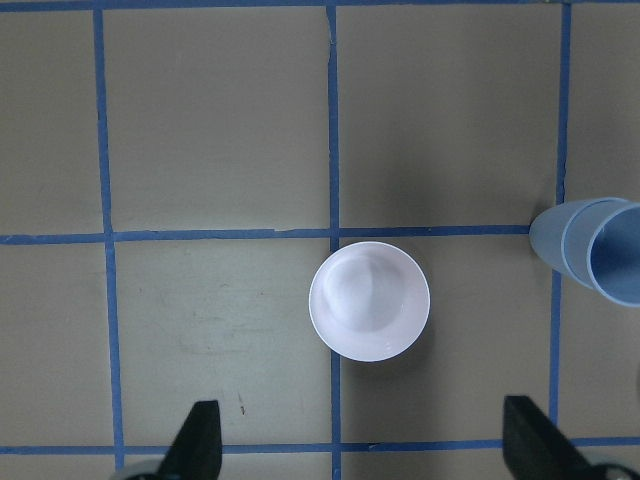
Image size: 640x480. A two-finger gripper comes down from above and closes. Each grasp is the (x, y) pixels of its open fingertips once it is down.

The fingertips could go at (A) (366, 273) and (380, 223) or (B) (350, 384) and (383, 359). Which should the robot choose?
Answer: A

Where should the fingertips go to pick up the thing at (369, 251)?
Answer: [[386, 300], [436, 307]]

